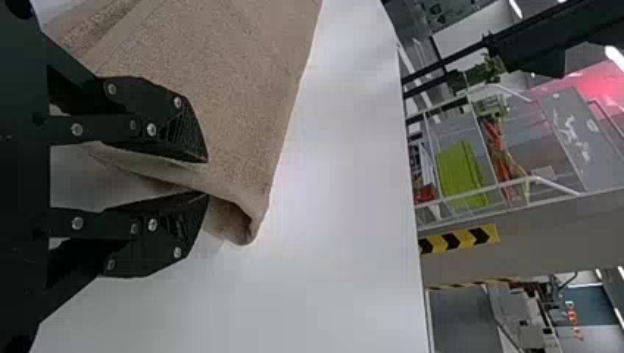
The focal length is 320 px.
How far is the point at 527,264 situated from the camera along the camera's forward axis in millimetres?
2357

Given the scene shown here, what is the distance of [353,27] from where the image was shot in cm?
74.4

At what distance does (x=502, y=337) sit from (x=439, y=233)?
4.981 meters

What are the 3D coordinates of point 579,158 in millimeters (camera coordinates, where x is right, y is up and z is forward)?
(1341, 87, 1618)

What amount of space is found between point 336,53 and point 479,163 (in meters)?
1.480

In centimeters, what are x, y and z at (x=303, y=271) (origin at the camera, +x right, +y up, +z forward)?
(-1.3, -9.7, 32.2)

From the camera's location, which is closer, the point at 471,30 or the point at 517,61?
the point at 517,61

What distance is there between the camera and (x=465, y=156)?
175.1 centimetres

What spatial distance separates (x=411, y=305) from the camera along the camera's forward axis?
19.45 inches

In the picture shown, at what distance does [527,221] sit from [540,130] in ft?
2.411

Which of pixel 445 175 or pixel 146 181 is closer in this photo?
pixel 146 181

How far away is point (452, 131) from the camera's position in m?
2.117

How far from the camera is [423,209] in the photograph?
6.877 ft

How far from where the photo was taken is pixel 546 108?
6.121ft

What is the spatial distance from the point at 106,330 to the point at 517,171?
5.766 ft

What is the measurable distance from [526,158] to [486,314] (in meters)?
3.968

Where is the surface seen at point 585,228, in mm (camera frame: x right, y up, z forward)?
(1649, -330, 1947)

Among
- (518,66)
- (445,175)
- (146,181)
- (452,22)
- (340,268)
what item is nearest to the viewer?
(146,181)

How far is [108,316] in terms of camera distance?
0.564ft

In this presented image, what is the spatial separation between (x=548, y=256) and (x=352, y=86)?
237.9 cm

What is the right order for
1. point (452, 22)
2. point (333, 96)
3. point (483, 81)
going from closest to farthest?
1. point (333, 96)
2. point (483, 81)
3. point (452, 22)

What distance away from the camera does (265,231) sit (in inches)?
11.62

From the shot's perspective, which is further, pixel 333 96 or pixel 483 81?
pixel 483 81
